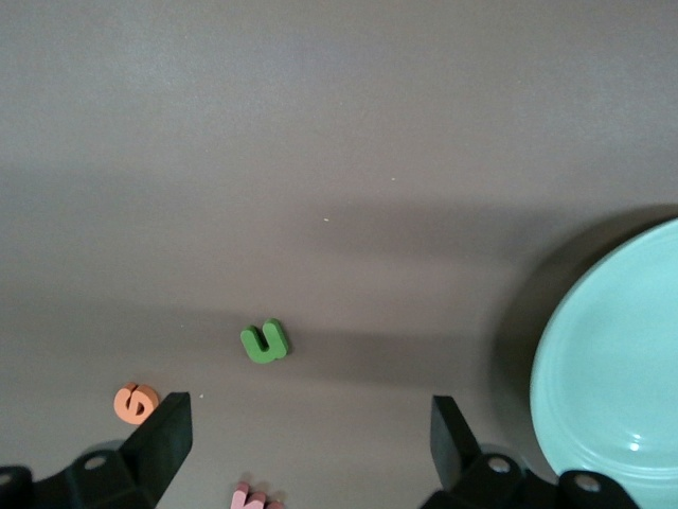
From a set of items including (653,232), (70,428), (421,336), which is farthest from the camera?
(70,428)

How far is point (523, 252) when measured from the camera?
9.29 inches

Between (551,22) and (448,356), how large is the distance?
0.191m

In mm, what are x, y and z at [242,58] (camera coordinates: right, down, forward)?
(-52, -104, 214)

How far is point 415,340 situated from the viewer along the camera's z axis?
25.1 cm

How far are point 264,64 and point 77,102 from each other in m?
0.105

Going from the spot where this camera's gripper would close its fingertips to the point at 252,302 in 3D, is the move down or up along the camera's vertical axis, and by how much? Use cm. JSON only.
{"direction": "up", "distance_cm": 3.2}

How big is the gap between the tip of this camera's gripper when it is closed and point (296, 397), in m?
0.105

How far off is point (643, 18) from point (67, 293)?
1.158 feet

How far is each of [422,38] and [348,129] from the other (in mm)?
59

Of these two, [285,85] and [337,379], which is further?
[337,379]

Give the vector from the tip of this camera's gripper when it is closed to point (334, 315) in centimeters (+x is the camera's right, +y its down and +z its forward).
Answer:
(0.6, -2.4, 8.5)

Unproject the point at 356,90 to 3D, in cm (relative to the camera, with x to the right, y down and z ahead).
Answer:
(0.8, -8.8, 21.7)

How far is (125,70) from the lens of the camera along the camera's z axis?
217mm

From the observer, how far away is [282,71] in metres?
0.215

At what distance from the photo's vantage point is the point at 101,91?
22.0 cm

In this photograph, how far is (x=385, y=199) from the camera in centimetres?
23.1

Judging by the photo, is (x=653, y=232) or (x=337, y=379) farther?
(x=337, y=379)

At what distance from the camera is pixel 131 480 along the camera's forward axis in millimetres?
102

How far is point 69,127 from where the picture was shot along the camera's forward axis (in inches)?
8.85

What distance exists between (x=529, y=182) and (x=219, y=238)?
7.00 inches

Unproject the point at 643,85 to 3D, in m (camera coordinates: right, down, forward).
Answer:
(0.158, -0.089, 0.212)

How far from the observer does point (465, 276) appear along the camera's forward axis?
9.46 inches

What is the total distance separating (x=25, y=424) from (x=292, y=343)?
19.3 cm

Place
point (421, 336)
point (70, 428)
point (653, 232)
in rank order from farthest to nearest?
1. point (70, 428)
2. point (421, 336)
3. point (653, 232)

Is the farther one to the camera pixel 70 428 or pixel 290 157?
pixel 70 428

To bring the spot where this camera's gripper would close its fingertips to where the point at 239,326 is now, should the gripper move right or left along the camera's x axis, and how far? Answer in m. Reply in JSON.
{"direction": "left", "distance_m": 0.052}
